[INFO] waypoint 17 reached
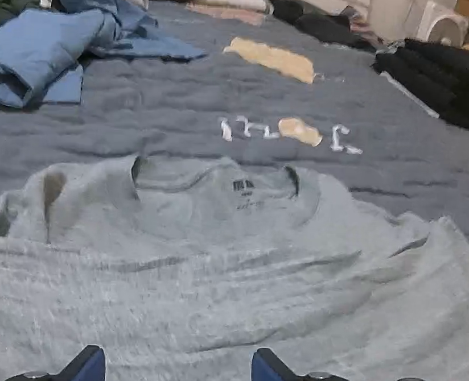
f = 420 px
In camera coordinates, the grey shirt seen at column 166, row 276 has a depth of 25 centimeters.
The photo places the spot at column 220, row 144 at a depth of 45 centimeters.
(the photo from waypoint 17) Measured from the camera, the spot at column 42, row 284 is 21 centimeters away.
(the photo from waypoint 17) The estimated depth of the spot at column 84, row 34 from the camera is 53 centimeters.
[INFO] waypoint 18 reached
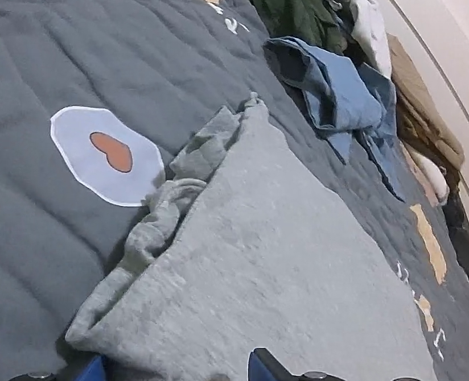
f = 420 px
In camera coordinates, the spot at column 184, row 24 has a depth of 39 centimeters.
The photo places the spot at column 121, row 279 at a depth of 16 centimeters.
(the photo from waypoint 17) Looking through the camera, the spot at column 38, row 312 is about 19 centimeters away.
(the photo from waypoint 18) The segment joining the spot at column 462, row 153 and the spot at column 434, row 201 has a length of 34 centimeters.
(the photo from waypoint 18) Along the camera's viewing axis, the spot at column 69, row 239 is 16 centimeters out.
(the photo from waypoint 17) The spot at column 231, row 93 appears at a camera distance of 60 centimeters.
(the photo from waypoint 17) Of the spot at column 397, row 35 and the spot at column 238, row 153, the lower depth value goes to the spot at column 238, row 153.
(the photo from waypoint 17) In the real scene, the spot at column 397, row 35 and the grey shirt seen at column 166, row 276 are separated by 211 centimeters, point to point.
